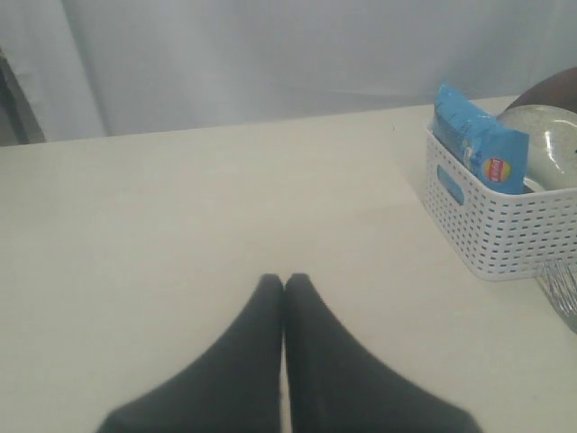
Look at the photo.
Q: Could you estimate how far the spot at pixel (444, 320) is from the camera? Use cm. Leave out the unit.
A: 33.7
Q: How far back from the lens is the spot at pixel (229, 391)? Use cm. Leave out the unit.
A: 6.2
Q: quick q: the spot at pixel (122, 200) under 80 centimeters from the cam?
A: yes
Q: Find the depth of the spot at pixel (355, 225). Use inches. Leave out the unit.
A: 17.4
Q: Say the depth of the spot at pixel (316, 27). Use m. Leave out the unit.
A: 0.882
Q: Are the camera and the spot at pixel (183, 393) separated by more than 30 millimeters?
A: yes
